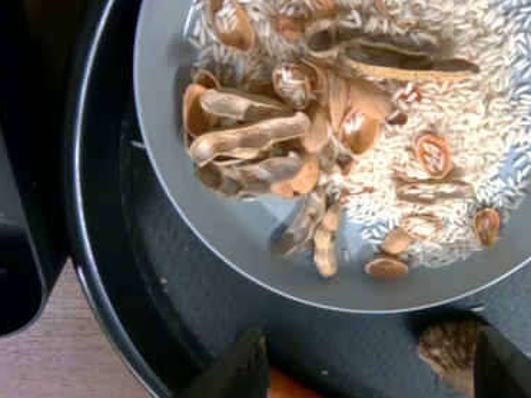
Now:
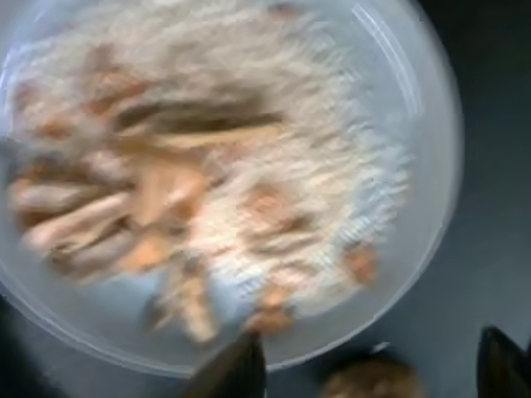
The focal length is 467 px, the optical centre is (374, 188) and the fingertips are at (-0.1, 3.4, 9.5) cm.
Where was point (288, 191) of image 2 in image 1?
[450, 141]
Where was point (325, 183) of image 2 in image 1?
[482, 141]
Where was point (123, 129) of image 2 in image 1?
[317, 50]
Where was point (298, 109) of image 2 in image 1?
[480, 61]
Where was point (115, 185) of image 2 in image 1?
[294, 105]
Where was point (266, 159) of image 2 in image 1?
[442, 106]
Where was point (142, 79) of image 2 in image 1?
[340, 3]
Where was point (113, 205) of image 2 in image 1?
[288, 126]
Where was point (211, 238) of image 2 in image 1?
[360, 176]
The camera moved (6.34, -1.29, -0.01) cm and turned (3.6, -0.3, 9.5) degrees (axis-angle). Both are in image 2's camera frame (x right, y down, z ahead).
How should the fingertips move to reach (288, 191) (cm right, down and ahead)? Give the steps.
In image 1: (450, 141)
Lens distortion: small
Corrected for the turn = (450, 141) rotated by (-3.6, 0.3, -9.5) degrees = (446, 158)
Shift in x = 446 - 288 = 158 px
Pixels from centre = 446 - 374 = 72 px
Depth = (focal length * move right - pixels from centre * move ahead) / shift = (467 * 6.34 - 72 * (-0.01)) / 158 = (2960.78 - (-0.72)) / 158 = 2961.5 / 158 = 18.7 cm
Right of the camera = (x - centre x) * depth / focal length = (288 - 374) * 18.7 / 467 = -3.4 cm
Down from the camera = (y - centre y) * depth / focal length = (191 - 188) * 18.7 / 467 = 0.1 cm
Offset = (right, down, depth) - fingertips = (-3.4, 0.1, 18.7) - (-0.1, 3.4, 9.5) = (-3.3, -3.3, 9.2) cm
If I closed now, would that point be between the fingertips? no
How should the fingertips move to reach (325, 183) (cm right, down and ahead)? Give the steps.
In image 1: (482, 141)
Lens distortion: small
Corrected for the turn = (482, 141) rotated by (-3.6, 0.3, -9.5) degrees = (477, 153)
Shift in x = 477 - 325 = 152 px
Pixels from centre = 477 - 374 = 103 px
Depth = (focal length * move right - pixels from centre * move ahead) / shift = (467 * 6.34 - 103 * (-0.01)) / 152 = (2960.78 - (-1.03)) / 152 = 2961.81 / 152 = 19.5 cm
Right of the camera = (x - centre x) * depth / focal length = (325 - 374) * 19.5 / 467 = -2.0 cm
Down from the camera = (y - centre y) * depth / focal length = (183 - 188) * 19.5 / 467 = -0.2 cm
Offset = (right, down, depth) - fingertips = (-2.0, -0.2, 19.5) - (-0.1, 3.4, 9.5) = (-1.9, -3.6, 10.0) cm
If I closed now, would that point be between the fingertips? no
